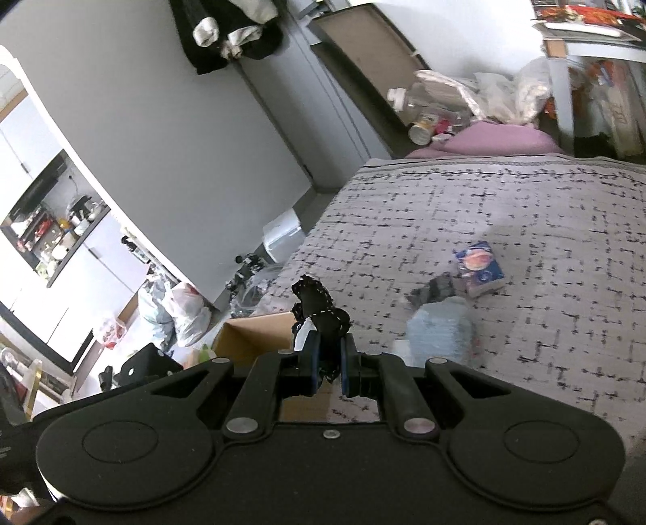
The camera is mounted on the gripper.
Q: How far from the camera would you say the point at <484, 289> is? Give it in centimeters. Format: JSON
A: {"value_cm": 33.5}
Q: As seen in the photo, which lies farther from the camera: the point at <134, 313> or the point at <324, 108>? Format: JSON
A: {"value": "point at <134, 313>"}
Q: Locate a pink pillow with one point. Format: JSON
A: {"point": [492, 139]}
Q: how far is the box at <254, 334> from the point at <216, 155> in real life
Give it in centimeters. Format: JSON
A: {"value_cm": 115.0}
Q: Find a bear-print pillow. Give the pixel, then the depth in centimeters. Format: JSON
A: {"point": null, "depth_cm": null}
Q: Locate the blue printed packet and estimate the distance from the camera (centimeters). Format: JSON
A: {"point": [478, 266], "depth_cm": 35.0}
